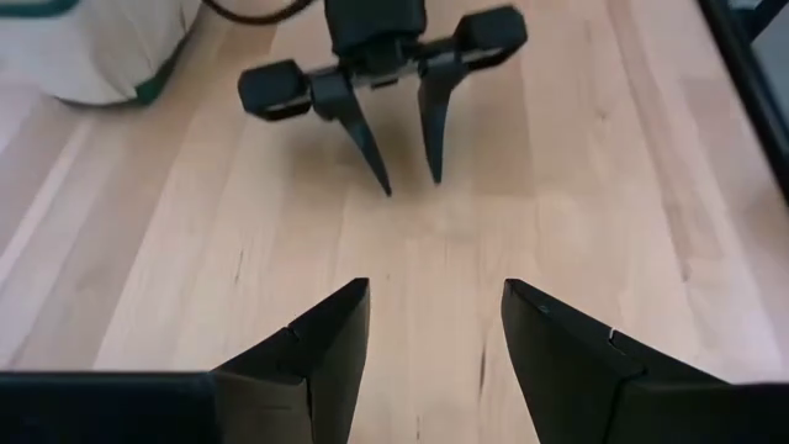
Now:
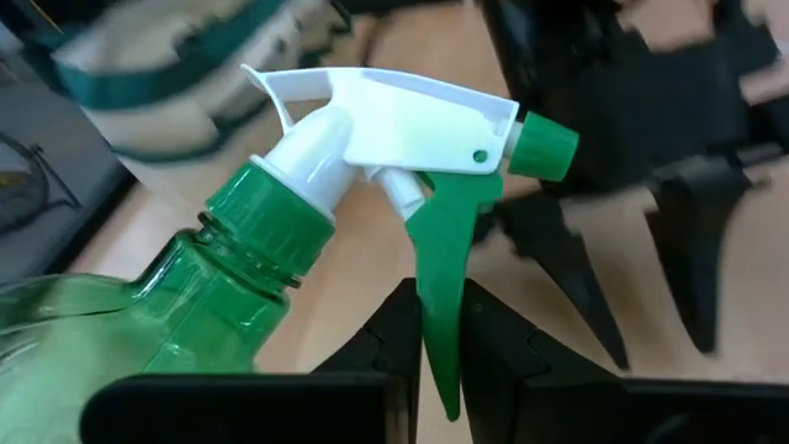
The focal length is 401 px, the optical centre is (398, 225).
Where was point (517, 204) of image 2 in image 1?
[318, 75]
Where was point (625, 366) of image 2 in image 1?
[389, 193]
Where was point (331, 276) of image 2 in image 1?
[187, 141]
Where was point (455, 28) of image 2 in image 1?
out of view
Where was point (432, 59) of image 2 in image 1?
out of view
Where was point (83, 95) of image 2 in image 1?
out of view
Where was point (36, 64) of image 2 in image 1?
out of view
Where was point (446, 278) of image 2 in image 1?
moved
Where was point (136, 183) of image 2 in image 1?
out of view
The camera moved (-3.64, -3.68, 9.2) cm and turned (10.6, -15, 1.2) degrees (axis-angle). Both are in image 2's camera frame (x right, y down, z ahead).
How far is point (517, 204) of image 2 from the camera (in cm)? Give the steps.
Same point in image 1: (318, 75)
Lens distortion: small
Without the rotation = (318, 75) rotated by (-10.6, 15, -1.2) degrees = (423, 158)
Shift in x = 423 - 517 = -94 px
Pixels from centre = 423 - 398 = 25 px
Depth = (focal length * move right - pixels from centre * move ahead) / shift = (401 * (-3.64) - 25 * 9.2) / (-94) = (-1459.64 - 230) / (-94) = -1689.64 / (-94) = 18.0 cm
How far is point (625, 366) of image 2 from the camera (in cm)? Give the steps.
Same point in image 1: (389, 193)
Lens distortion: small
Without the rotation = (389, 193) rotated by (-10.6, 15, -1.2) degrees = (496, 267)
Shift in x = 496 - 625 = -129 px
Pixels from centre = 496 - 398 = 98 px
Depth = (focal length * move right - pixels from centre * move ahead) / shift = (401 * (-3.64) - 98 * 9.2) / (-129) = (-1459.64 - 901.6) / (-129) = -2361.24 / (-129) = 18.3 cm
